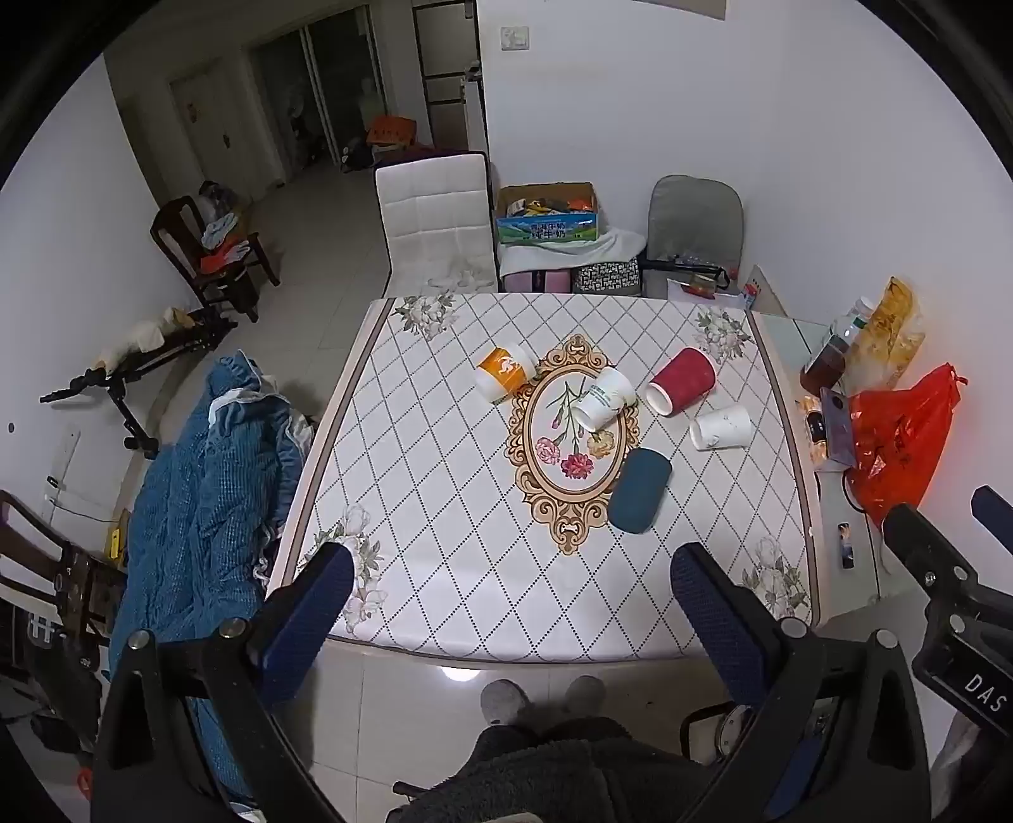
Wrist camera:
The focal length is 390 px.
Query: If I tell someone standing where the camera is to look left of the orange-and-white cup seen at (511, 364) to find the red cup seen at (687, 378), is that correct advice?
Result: no
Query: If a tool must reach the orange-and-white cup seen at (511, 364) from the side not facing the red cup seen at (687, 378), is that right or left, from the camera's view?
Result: left
